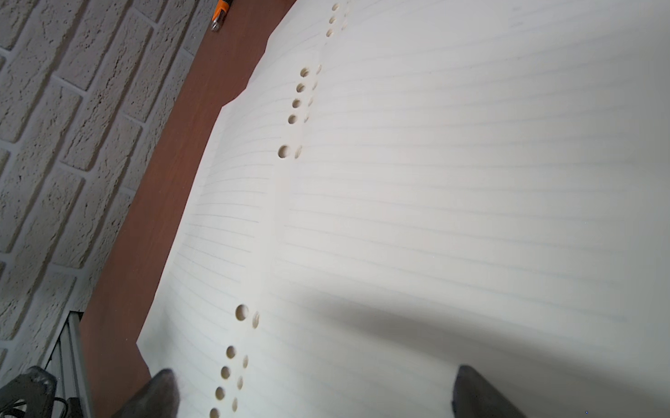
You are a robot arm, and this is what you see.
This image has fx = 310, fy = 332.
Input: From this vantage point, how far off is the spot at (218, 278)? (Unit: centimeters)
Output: 19.3 cm
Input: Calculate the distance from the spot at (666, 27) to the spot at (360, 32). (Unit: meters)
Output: 0.131 m
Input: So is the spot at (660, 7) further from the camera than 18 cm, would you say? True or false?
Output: false
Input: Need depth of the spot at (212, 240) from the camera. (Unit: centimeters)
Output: 21.4 cm
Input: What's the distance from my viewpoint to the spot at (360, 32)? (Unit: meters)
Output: 0.185 m
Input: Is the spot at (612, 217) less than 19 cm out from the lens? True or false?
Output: true
